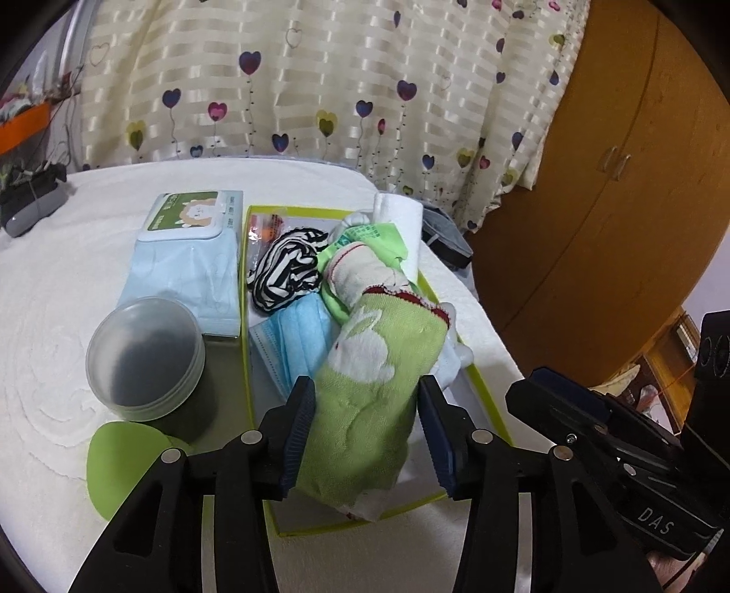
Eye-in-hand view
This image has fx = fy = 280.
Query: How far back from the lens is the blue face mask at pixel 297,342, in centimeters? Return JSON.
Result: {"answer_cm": 16.1}
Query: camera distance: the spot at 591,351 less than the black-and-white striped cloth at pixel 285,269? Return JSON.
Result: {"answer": false}
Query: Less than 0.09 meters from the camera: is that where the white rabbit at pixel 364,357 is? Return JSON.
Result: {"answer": false}
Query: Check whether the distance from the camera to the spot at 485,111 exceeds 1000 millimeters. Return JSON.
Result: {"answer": false}
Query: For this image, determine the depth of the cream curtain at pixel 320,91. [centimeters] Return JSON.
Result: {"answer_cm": 52.2}
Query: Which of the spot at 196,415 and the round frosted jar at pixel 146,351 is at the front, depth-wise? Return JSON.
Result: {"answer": "round frosted jar at pixel 146,351"}
